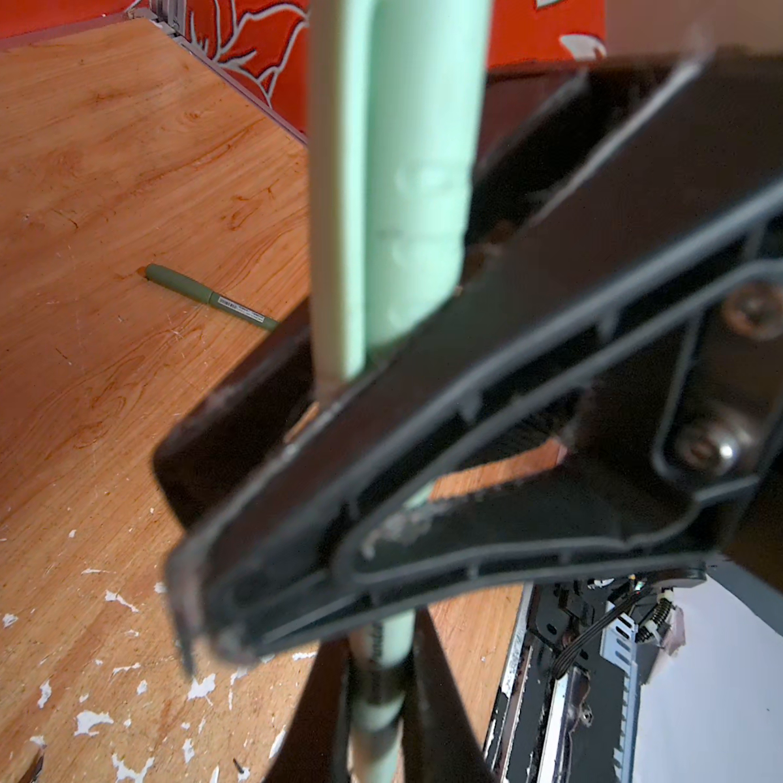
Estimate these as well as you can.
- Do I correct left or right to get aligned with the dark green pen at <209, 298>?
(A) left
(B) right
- (A) left
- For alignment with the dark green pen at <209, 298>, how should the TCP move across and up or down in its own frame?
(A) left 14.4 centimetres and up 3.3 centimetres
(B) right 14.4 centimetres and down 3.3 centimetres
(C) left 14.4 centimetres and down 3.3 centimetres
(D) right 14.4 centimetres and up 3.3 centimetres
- (C) left 14.4 centimetres and down 3.3 centimetres
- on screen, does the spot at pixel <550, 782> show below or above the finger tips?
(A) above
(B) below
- (B) below
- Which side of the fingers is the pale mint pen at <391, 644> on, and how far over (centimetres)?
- Right 0.4 centimetres.
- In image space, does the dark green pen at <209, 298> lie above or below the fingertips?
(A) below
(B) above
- (B) above
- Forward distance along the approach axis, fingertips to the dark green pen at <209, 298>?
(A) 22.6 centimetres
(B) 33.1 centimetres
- (B) 33.1 centimetres
